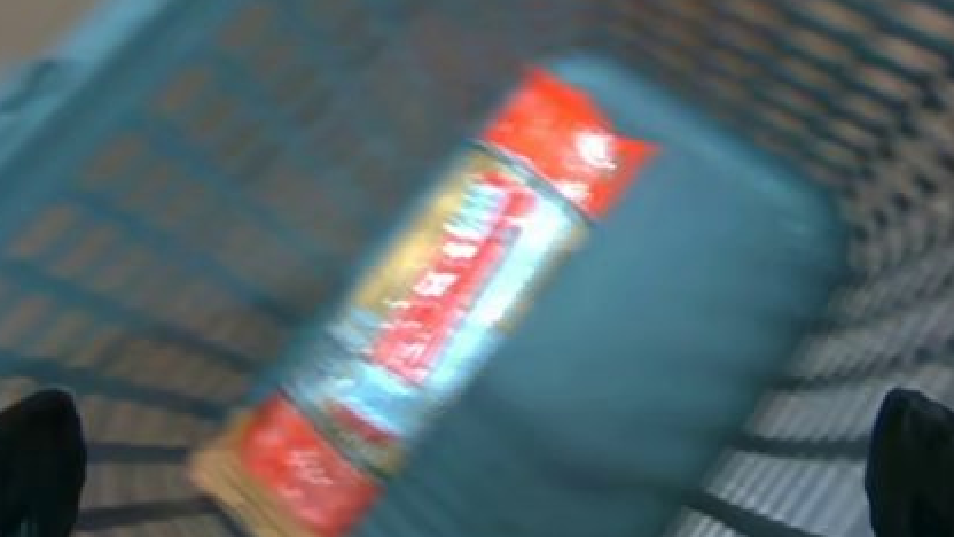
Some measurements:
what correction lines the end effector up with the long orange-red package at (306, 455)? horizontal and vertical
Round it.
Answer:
Left: 3 in, then down: 10 in
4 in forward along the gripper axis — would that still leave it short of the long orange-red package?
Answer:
Yes
